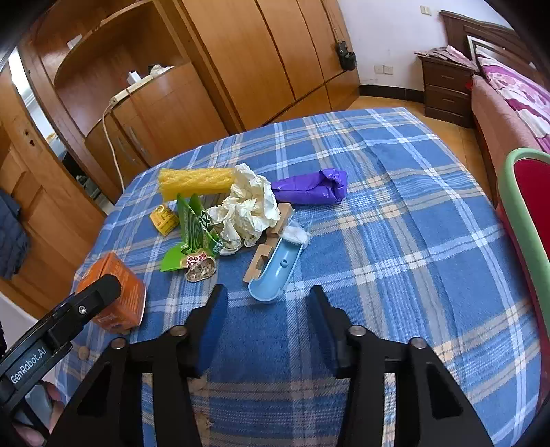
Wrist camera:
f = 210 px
The camera sees the spot at pixel (143, 275) at a depth of 0.20 m.
Looking through the camera, the spot at pixel (343, 184) is about 0.16 m away.
Relative to the camera, the spot at pixel (441, 314) sits at a depth of 0.09 m.
A straight line from the spot at pixel (441, 314) to the spot at pixel (143, 275) would be 0.26 m long.
In camera coordinates, the spot at pixel (327, 127) has a depth of 0.26 m.
Between the spot at pixel (151, 320) and the spot at pixel (91, 227), the one that lies farther from the camera is the spot at pixel (91, 227).
From the viewpoint of this photo, the spot at pixel (156, 241) is 0.23 m away.
